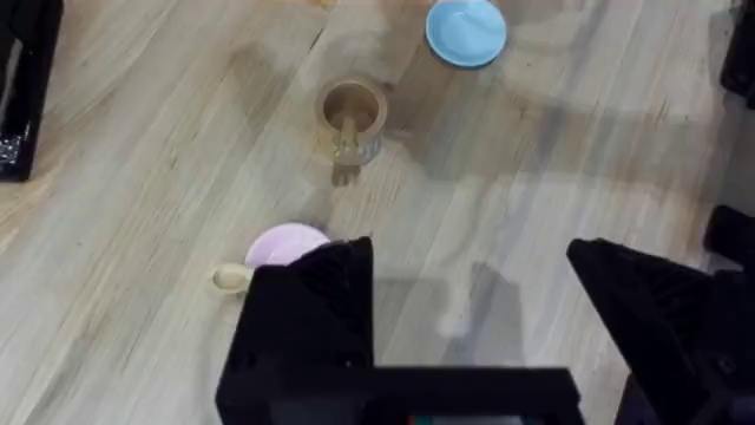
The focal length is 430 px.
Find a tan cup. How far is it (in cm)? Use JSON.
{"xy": [352, 102], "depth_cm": 36.3}
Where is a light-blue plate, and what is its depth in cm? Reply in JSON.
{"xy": [465, 24], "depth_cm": 42.2}
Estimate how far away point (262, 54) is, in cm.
40.8
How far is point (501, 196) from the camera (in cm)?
39.1
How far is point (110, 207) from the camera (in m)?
0.367
